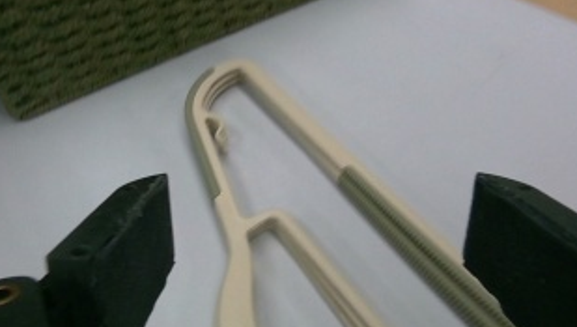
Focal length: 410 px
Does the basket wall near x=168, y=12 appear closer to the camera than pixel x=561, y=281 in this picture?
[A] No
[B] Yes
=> A
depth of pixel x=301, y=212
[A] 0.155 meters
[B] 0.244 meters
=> B
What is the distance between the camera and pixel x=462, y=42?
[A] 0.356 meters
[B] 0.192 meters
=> A
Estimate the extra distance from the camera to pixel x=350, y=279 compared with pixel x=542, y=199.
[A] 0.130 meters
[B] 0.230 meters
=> A
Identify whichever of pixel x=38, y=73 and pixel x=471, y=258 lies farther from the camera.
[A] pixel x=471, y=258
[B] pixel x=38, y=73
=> B
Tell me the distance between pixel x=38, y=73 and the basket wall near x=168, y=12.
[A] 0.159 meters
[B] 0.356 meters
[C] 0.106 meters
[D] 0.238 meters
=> C
